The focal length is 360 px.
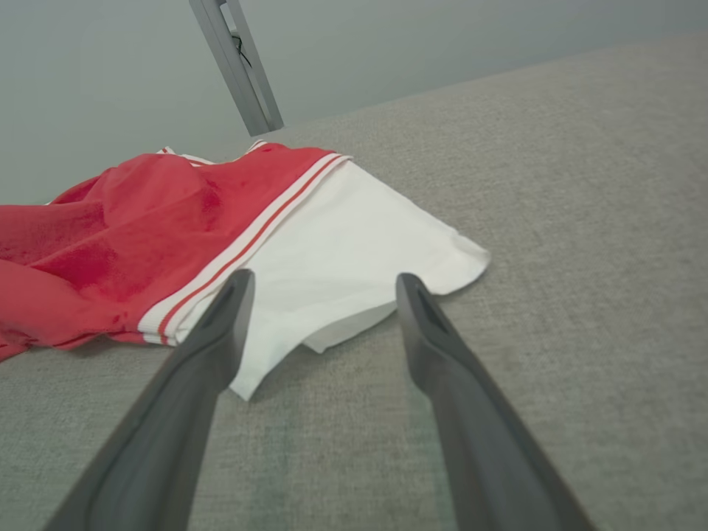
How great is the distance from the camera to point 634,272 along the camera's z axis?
136mm

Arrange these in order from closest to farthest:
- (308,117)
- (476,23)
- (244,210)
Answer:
(244,210) → (476,23) → (308,117)

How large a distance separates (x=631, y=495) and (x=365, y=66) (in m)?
0.600

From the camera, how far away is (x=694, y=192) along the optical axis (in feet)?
0.516

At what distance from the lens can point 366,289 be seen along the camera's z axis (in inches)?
6.12

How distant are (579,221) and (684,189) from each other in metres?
0.048

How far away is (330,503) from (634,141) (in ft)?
0.716

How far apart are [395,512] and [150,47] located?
2.203ft

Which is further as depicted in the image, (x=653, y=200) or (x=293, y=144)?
(x=293, y=144)

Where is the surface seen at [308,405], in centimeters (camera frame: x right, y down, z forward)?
(-1.6, 4.9, 12.6)

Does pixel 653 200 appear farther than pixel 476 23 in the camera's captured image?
No

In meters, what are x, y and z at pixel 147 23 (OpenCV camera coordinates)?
(-0.308, -0.363, 0.500)

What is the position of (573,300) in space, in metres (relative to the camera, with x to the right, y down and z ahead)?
(0.078, 0.012, 0.134)

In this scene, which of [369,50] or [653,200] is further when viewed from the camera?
[369,50]

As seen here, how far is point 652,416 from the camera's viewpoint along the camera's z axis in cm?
10.5

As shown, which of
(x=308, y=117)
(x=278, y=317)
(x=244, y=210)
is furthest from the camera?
(x=308, y=117)

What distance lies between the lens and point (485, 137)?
0.223 metres

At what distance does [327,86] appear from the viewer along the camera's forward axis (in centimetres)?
58.2

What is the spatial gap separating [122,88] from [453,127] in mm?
587

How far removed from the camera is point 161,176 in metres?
0.224

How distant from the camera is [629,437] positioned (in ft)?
0.338

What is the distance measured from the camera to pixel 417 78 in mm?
573

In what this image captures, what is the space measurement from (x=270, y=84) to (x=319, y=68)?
86 mm
